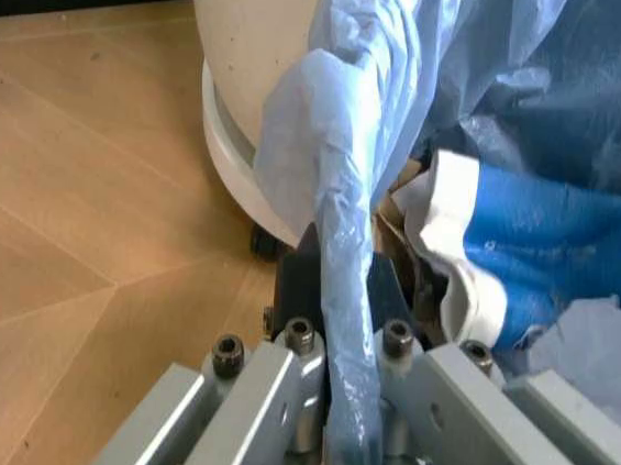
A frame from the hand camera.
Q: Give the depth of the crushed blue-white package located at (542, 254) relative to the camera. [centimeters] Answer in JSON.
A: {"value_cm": 17.3}
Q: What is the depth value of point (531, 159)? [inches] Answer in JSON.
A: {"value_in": 7.4}
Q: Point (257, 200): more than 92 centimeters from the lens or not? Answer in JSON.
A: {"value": false}
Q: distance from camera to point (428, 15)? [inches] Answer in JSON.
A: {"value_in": 5.7}
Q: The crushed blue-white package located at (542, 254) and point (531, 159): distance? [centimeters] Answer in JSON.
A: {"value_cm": 3.9}
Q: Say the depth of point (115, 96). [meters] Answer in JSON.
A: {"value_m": 0.569}
